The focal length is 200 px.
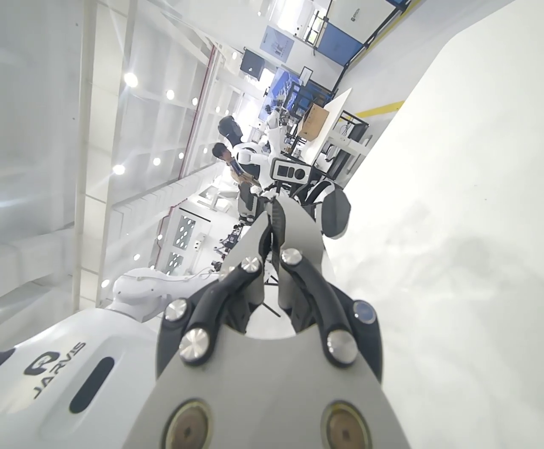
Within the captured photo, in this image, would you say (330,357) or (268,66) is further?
(268,66)

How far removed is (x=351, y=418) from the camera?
0.144ft

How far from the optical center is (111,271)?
439.9 centimetres

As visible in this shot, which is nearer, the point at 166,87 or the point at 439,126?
the point at 439,126

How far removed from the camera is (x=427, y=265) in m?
0.27

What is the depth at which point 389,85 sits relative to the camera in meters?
2.10

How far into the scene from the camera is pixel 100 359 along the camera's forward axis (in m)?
0.29

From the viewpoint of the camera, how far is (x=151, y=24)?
3253 mm

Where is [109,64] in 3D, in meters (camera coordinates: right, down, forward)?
(-2.470, -2.194, 2.769)

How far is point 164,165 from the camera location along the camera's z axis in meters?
4.95

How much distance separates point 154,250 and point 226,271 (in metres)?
6.42

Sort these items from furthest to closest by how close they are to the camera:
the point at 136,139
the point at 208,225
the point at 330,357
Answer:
the point at 208,225 → the point at 136,139 → the point at 330,357

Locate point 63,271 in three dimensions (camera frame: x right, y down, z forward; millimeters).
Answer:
(-4273, 1164, 3719)

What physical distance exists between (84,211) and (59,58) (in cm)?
239.5

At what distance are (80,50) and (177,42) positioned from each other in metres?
1.89

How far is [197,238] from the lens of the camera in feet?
17.76

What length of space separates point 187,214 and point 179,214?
22.7cm

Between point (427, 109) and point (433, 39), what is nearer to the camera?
point (427, 109)

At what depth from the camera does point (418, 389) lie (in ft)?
0.70

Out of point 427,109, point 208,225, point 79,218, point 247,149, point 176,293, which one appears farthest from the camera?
point 208,225

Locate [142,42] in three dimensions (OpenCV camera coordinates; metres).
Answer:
(-2.321, -2.943, 3.246)

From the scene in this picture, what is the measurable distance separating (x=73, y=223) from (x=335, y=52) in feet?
19.78

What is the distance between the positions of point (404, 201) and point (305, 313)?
0.38m
